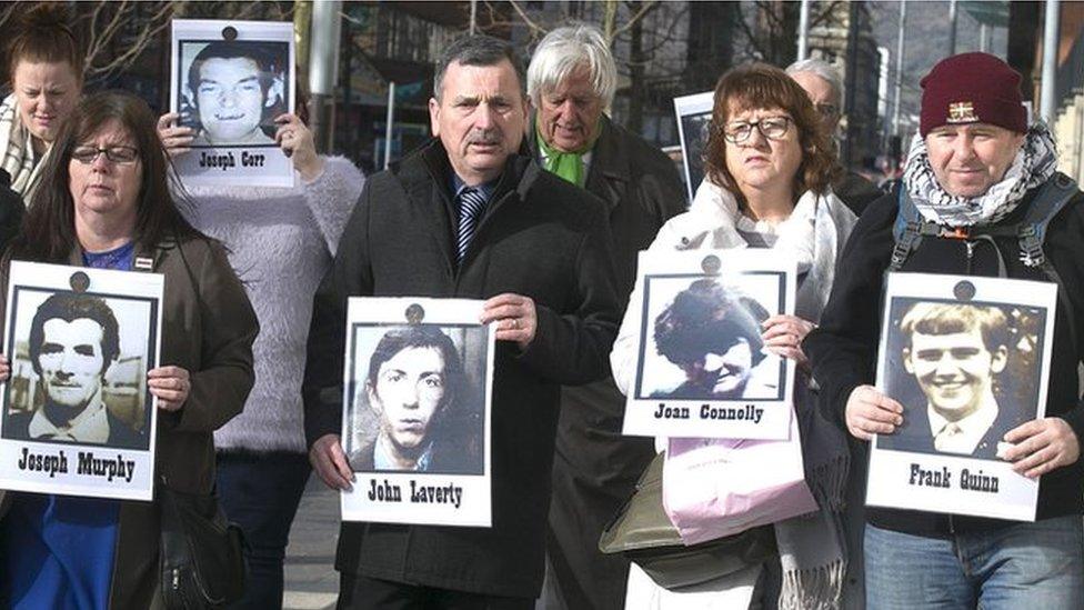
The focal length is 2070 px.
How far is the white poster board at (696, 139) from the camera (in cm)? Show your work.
Opposite edges: (692, 94), (692, 200)
Real size ≈ 36.8 cm
Size in the image = 200 − 94 = 106 px
Depth = focal length × real size ÷ size in the image = 2070 × 36.8 ÷ 106 = 718.6 cm
